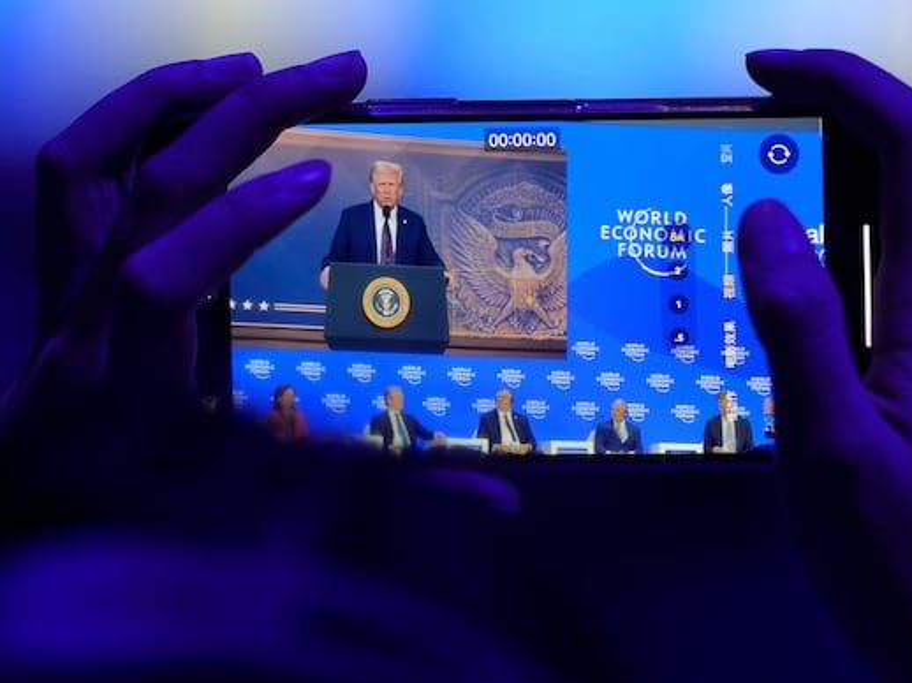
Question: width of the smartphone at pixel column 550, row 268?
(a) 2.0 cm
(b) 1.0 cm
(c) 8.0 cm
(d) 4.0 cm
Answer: c

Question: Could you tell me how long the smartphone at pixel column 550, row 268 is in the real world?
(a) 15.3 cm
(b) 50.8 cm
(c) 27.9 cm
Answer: a

